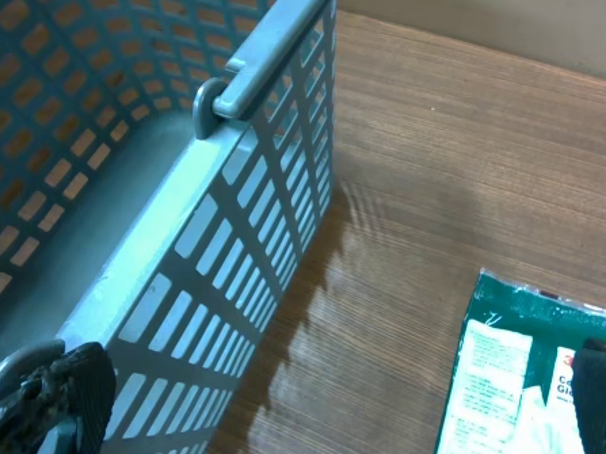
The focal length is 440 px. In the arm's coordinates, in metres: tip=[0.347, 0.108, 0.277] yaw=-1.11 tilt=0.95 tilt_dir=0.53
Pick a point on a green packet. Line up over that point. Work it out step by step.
Green packet: at (510, 408)
Spot straight below the gripper: (377, 425)
Error right in the image: about 0.101 m
Error up in the image: about 0.011 m
Image right, in the arm's axes = (cos(yaw), sin(yaw)) = (cos(-1.11), sin(-1.11)) = (0.445, -0.896)
Image up, in the arm's axes = (-sin(yaw), cos(yaw)) = (0.896, 0.445)
Move = error right * image right + error up * image up = 0.101 * (0.445, -0.896) + 0.011 * (0.896, 0.445) = (0.055, -0.086) m
Target = tip + move = (0.347, 0.108) + (0.055, -0.086) = (0.402, 0.022) m
Distance to move = sqrt(0.055^2 + (-0.086)^2) = 0.102 m
Already lined up (within 0.02 m)? 0.102 >= 0.02, so no
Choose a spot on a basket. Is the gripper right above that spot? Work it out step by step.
Basket: at (121, 102)
Spot straight below the gripper: (377, 425)
Error right in the image: about -0.248 m
Error up in the image: about 0.290 m
Image right, in the arm's axes = (cos(yaw), sin(yaw)) = (cos(-1.11), sin(-1.11)) = (0.445, -0.896)
Image up, in the arm's axes = (-sin(yaw), cos(yaw)) = (0.896, 0.445)
Move = error right * image right + error up * image up = -0.248 * (0.445, -0.896) + 0.290 * (0.896, 0.445) = (0.149, 0.351) m
Target = tip + move = (0.347, 0.108) + (0.149, 0.351) = (0.496, 0.459) m
Distance to move = sqrt(0.149^2 + 0.351^2) = 0.381 m
Lined up (within 0.02 m)? 0.381 >= 0.02, so no
